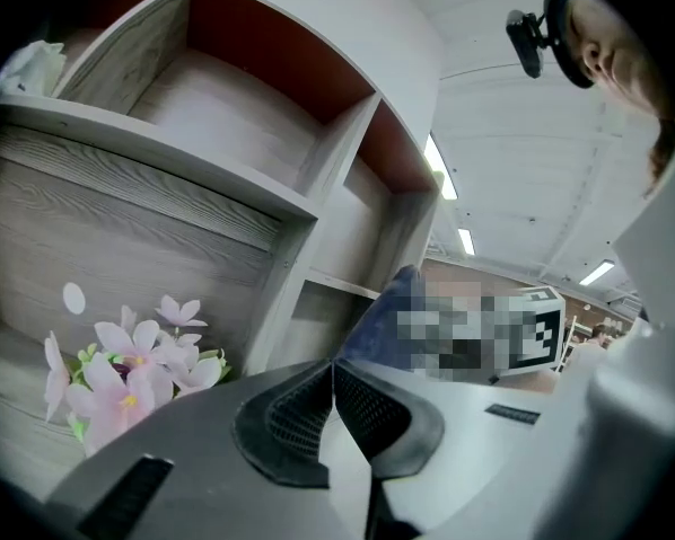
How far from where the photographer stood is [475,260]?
3.650 metres

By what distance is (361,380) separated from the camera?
0.077 metres

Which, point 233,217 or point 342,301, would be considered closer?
point 233,217

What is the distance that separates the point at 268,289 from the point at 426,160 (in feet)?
1.179

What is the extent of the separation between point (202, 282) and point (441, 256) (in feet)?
16.077

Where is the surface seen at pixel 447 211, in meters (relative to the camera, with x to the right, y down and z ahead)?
(2.038, -1.100, 2.786)

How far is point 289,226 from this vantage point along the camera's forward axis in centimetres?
22.6

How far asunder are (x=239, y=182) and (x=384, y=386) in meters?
0.185

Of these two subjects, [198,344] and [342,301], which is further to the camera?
[342,301]

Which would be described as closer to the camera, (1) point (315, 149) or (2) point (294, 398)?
(2) point (294, 398)

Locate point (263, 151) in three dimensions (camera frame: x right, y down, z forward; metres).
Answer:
(-0.115, -0.190, 0.227)

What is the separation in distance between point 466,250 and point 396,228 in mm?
4332

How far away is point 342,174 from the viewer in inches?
7.08

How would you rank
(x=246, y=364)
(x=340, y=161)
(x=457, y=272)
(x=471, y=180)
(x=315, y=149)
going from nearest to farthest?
(x=340, y=161) < (x=246, y=364) < (x=315, y=149) < (x=471, y=180) < (x=457, y=272)

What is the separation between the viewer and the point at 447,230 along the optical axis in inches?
132.70

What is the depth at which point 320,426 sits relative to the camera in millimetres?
84

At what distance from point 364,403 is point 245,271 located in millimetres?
252

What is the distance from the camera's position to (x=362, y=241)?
1.335ft

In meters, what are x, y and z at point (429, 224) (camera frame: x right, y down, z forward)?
(0.201, -0.100, 0.343)

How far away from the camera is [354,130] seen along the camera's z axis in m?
0.182

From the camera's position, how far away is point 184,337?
5.93 inches

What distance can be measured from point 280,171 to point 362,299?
0.330 metres

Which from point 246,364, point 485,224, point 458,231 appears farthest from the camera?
point 458,231
